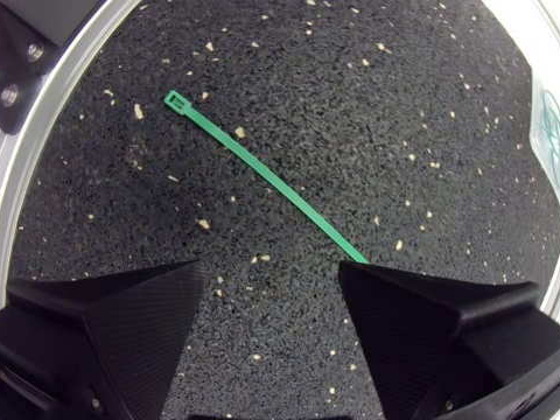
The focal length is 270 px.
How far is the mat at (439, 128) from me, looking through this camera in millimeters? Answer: 163 millimeters
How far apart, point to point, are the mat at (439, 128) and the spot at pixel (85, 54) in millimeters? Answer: 248 millimeters
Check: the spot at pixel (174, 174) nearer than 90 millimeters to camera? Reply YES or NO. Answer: NO
